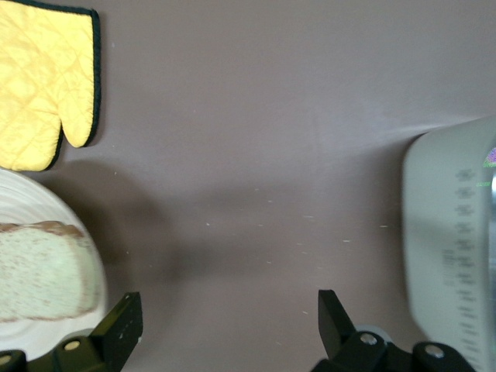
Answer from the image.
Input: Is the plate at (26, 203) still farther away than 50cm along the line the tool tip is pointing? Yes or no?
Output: No
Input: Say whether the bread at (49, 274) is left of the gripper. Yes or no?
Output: Yes
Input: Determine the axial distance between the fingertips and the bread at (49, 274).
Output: Approximately 0.170m
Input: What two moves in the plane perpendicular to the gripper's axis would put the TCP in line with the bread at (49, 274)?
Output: Left 0.216m and down 0.060m
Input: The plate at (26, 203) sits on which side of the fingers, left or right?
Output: Left
